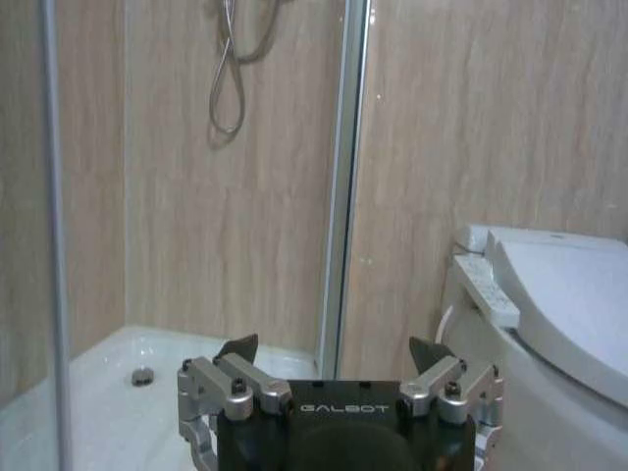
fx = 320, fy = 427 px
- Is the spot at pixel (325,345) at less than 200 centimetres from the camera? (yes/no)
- yes
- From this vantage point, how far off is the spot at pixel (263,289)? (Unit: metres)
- Somewhere near 1.198 metres.
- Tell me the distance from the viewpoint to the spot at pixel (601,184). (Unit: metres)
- That's 1.122 metres.
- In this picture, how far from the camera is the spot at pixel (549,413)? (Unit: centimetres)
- That's 64.2 centimetres.
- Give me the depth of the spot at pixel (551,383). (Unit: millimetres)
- The camera is 641 millimetres from the spot at pixel (551,383).
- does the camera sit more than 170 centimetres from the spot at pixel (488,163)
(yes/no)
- no
